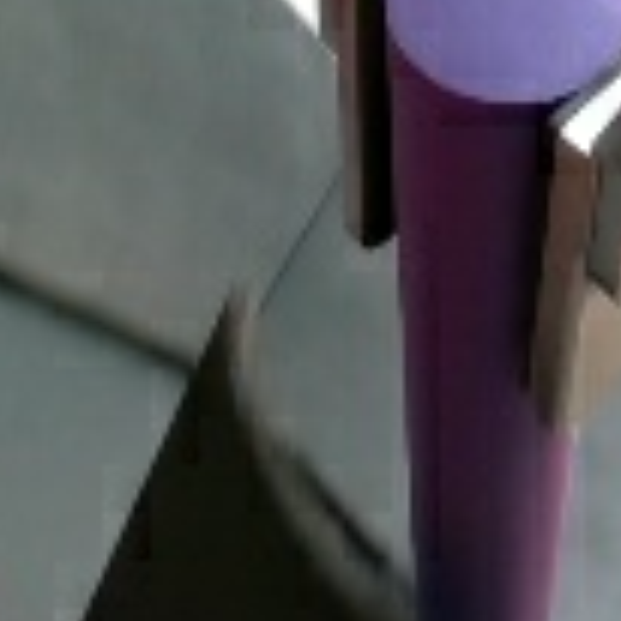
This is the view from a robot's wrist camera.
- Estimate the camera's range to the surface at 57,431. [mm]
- Depth: 326 mm.
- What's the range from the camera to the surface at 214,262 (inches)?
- I'd estimate 20.1 in.
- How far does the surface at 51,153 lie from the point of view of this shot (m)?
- Looks like 0.435 m.
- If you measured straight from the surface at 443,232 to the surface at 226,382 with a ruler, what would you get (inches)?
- My estimate is 3.0 in.
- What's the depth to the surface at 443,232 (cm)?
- Roughly 13.1 cm.
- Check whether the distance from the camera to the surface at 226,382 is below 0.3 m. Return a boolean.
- true
